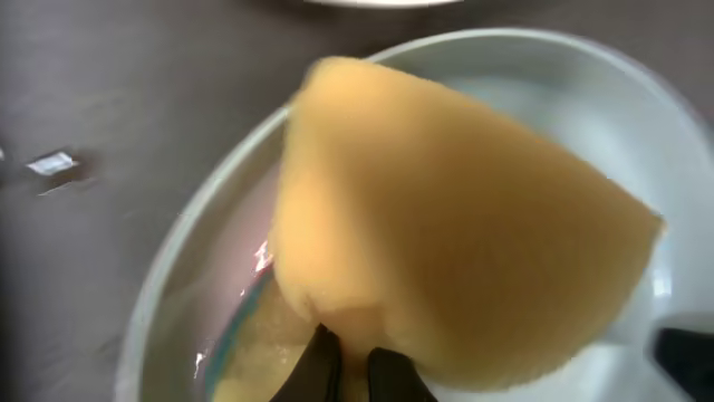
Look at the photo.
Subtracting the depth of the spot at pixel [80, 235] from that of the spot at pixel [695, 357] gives 3.4 cm.
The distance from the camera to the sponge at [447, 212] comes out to 11.2 cm.
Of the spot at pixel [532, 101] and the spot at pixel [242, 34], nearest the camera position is the spot at pixel [242, 34].
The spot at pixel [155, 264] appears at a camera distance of 9.5 cm.
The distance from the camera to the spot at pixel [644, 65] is 12.9 cm.
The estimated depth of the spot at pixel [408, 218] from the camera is 10.9 cm.
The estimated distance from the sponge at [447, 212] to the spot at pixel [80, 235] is 9.9 cm.
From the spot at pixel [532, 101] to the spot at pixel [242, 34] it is 9.4 cm.
